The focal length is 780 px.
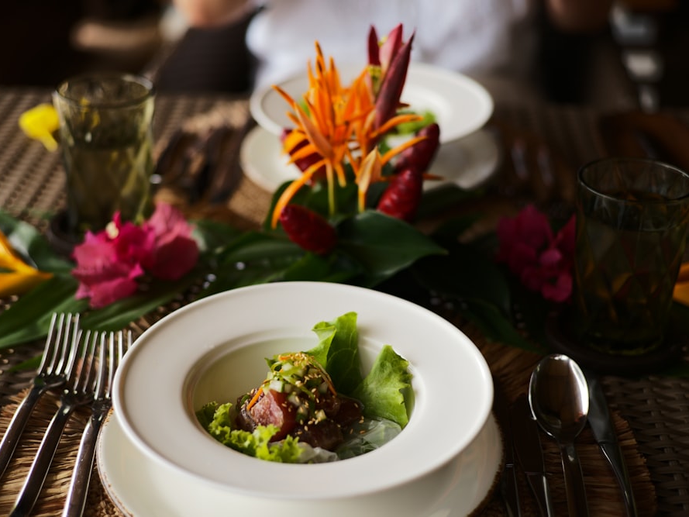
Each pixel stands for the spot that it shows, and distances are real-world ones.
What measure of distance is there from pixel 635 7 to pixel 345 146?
2.02 metres

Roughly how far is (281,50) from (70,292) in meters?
1.17

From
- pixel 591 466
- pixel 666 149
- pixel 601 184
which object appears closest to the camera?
pixel 591 466

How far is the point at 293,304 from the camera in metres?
0.76

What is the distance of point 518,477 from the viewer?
65cm

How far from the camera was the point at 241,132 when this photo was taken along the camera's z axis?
4.39ft

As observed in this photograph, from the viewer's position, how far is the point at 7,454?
2.12 ft

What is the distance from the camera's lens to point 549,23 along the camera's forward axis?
2.10m

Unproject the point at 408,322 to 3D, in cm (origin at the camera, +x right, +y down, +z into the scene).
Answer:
(6, 6, 73)

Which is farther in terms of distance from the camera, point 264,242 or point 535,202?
point 535,202

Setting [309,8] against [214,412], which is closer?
[214,412]

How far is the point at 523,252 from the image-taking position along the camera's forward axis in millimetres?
921

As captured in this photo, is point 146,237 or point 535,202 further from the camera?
point 535,202

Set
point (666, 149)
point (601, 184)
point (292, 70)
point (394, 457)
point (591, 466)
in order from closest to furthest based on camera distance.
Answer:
point (394, 457) < point (591, 466) < point (601, 184) < point (666, 149) < point (292, 70)

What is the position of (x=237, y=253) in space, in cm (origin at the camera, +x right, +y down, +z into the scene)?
(-13, -1, 94)

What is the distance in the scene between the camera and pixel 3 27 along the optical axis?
346 cm

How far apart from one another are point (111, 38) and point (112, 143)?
338cm

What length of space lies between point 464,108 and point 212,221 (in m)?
0.47

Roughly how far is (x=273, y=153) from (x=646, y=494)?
77 centimetres

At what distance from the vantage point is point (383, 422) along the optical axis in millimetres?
666

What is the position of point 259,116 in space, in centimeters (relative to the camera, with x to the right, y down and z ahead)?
(-13, -21, 115)

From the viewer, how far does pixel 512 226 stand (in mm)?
935

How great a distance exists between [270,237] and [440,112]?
47 centimetres
